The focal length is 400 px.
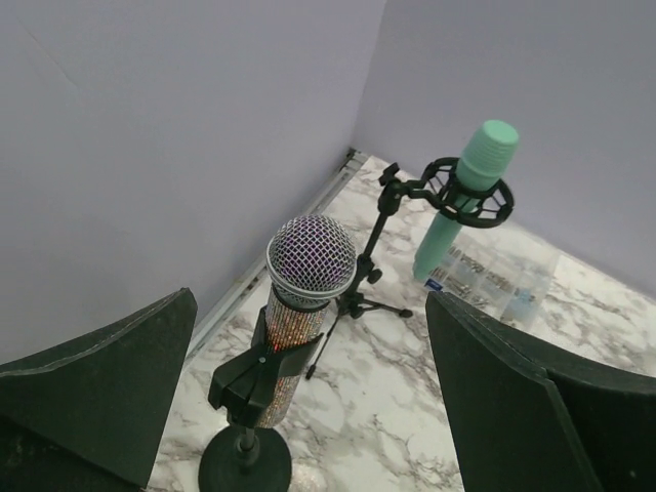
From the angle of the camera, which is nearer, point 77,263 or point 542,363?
point 542,363

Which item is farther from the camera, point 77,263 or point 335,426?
point 335,426

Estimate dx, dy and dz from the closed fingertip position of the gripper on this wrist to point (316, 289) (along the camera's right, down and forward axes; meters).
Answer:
(-0.001, 0.002, 0.064)

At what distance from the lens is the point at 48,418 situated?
70mm

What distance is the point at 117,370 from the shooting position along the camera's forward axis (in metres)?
0.093

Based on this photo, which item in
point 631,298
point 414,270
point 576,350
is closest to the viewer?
point 414,270

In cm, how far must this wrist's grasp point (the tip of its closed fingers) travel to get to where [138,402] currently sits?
6.6

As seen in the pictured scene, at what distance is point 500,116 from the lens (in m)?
0.693

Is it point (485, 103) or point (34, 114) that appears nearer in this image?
point (34, 114)

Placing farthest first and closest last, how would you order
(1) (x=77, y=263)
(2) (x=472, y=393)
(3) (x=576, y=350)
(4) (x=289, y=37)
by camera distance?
1. (3) (x=576, y=350)
2. (4) (x=289, y=37)
3. (1) (x=77, y=263)
4. (2) (x=472, y=393)

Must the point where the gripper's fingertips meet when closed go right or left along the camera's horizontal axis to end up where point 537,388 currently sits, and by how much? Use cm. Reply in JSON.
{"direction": "right", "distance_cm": 4.4}

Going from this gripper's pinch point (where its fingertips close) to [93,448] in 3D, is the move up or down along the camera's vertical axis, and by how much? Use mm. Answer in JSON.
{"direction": "down", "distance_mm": 23}

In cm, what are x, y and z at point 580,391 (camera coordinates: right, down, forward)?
(3.8, 2.1, 6.1)

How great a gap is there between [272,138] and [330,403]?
363 millimetres

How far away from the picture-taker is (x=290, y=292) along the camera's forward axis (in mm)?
215

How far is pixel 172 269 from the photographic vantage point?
46.7cm

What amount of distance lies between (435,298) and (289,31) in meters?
0.406

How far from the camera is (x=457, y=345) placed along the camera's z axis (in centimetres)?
11.6

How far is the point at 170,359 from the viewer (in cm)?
12.5

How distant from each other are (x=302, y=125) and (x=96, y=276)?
362 mm

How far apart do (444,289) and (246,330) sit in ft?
1.040

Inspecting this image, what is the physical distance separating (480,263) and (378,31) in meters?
0.451

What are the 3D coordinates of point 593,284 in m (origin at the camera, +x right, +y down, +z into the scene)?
(0.502, 0.064, 0.758)

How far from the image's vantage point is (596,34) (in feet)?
1.815

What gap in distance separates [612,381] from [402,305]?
0.597 m

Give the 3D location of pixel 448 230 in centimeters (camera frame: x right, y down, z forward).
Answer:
(13.3, -2.4, 45.2)

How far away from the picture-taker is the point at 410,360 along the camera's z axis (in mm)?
601
